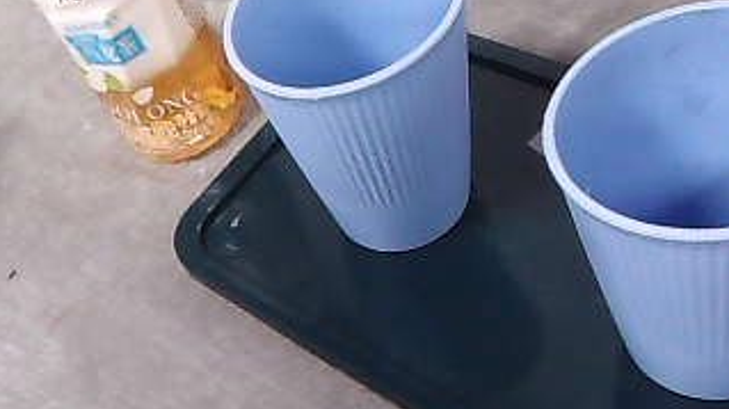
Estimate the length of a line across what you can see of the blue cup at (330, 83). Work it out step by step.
Real size ≈ 7.7 cm
Opposite edges: (250, 85), (468, 82)
Apparent size = √((468 - 250)² + (85 - 82)²) = 218 px
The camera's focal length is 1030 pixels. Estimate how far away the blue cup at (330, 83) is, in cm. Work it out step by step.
Depth = focal length · real size / apparent size = 1030 · 7.7 / 218 = 36.4 cm
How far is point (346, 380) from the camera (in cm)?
40.1
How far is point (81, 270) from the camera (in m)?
0.48
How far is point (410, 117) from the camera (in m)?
0.35
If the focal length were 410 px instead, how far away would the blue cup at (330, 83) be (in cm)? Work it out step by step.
Depth = focal length · real size / apparent size = 410 · 7.7 / 218 = 14.5 cm
